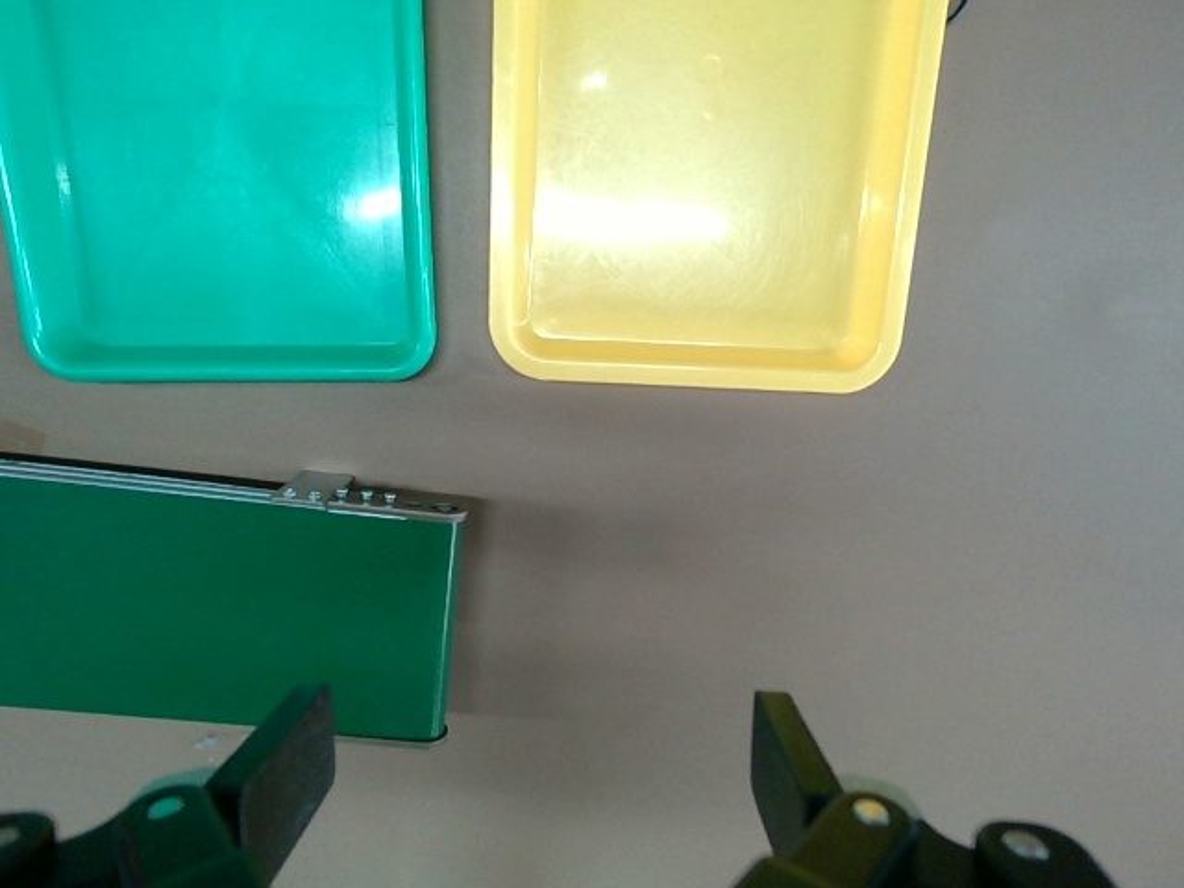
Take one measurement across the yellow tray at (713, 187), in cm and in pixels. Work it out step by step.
Real size ≈ 26.7 cm
Opposite edges: (490, 191), (919, 197)
Apparent size = sqrt((919 - 490)^2 + (197 - 191)^2) = 429 px
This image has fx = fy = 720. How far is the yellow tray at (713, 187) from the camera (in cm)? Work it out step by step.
Depth = focal length * real size / apparent size = 720 * 26.7 / 429 = 44.8 cm
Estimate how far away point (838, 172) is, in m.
0.461
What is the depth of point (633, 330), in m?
0.478
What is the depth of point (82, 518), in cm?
41.8
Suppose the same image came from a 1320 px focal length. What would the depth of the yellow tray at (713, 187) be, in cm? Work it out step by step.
Depth = focal length * real size / apparent size = 1320 * 26.7 / 429 = 82.2 cm
